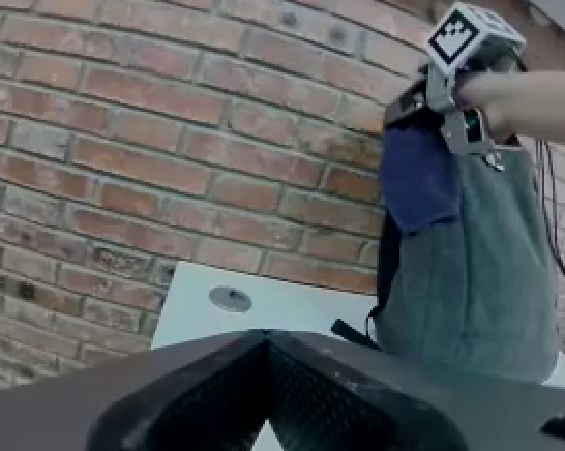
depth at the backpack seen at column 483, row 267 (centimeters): 33.6
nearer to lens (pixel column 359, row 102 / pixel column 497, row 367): pixel column 497, row 367
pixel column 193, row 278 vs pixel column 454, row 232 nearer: pixel column 454, row 232
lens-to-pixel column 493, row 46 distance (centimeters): 26.4
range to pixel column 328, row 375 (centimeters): 8.4
